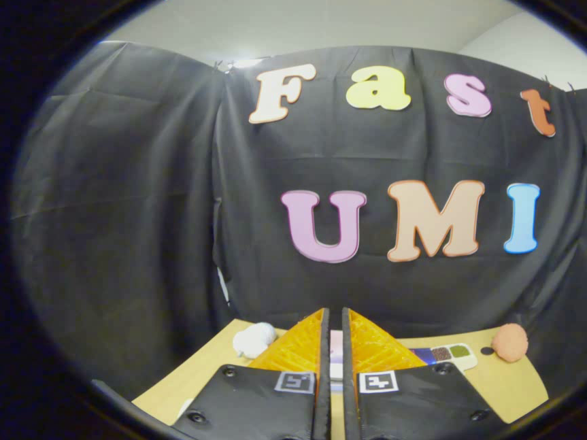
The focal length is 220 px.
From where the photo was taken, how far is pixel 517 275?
524 millimetres

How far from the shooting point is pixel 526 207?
1.597 feet

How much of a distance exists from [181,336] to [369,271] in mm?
828

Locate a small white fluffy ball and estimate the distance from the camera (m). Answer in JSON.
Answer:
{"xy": [254, 340], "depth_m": 0.609}

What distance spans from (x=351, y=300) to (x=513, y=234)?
73.4 cm

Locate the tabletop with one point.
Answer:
(513, 387)

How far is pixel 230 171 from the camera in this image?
94.2 cm

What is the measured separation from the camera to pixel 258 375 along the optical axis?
0.07 m

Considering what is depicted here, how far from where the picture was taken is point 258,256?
959 mm

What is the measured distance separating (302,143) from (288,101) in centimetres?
23.9

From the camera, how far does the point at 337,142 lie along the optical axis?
0.75 metres

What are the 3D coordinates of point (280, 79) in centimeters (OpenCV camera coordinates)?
(-9.9, -70.3, 80.3)

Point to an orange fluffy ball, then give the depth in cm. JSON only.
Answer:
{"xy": [509, 342], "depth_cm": 33.1}

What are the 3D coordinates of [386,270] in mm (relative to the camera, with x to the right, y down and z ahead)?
(335, 215, 752)

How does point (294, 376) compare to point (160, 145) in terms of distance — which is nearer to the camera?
point (294, 376)

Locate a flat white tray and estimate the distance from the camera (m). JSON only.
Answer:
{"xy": [454, 355], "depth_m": 0.456}

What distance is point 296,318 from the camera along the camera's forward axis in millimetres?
906

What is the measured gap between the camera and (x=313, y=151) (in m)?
0.79

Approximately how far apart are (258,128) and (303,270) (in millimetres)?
704

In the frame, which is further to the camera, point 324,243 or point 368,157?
point 324,243
